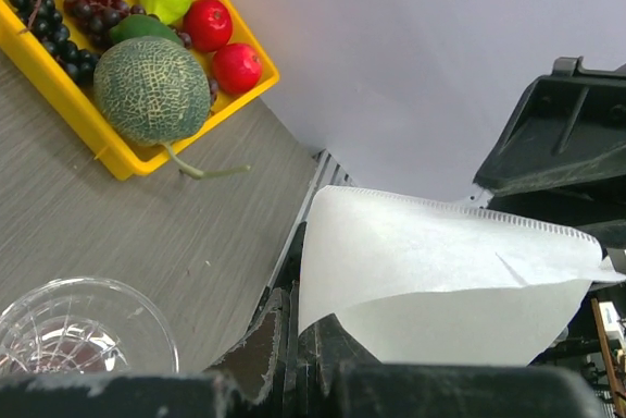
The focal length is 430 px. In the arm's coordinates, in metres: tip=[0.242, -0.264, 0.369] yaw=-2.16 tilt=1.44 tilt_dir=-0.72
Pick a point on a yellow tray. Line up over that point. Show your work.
Yellow tray: at (125, 159)
Spot straight below the gripper: (17, 409)
Gap right in the picture ≈ 0.016 m
Gap up in the picture ≈ 0.251 m
Picture right, in the arm's axes = (cos(yaw), sin(yaw)) = (cos(-2.16), sin(-2.16)) = (-0.556, -0.831)
Picture up, in the arm's axes = (-sin(yaw), cos(yaw)) = (0.831, -0.556)
Move = gap right · picture right + gap up · picture up = 0.016 · (-0.556, -0.831) + 0.251 · (0.831, -0.556) = (0.200, -0.153) m
Target = tip + move = (0.242, -0.264) + (0.200, -0.153) = (0.442, -0.417) m
Distance to move = √(0.200² + (-0.153)²) = 0.252 m
Already lined up (within 0.02 m)? 0.252 ≥ 0.02, so no
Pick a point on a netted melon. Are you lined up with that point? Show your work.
Netted melon: at (151, 85)
Spot straight below the gripper: (17, 409)
Gap right in the picture ≈ -0.001 m
Gap up in the picture ≈ 0.288 m
Picture right, in the arm's axes = (cos(yaw), sin(yaw)) = (cos(-2.16), sin(-2.16)) = (-0.556, -0.831)
Picture up, in the arm's axes = (-sin(yaw), cos(yaw)) = (0.831, -0.556)
Move = gap right · picture right + gap up · picture up = -0.001 · (-0.556, -0.831) + 0.288 · (0.831, -0.556) = (0.240, -0.159) m
Target = tip + move = (0.242, -0.264) + (0.240, -0.159) = (0.482, -0.423) m
Distance to move = √(0.240² + (-0.159)²) = 0.288 m
Lined up (within 0.02 m)? 0.288 ≥ 0.02, so no
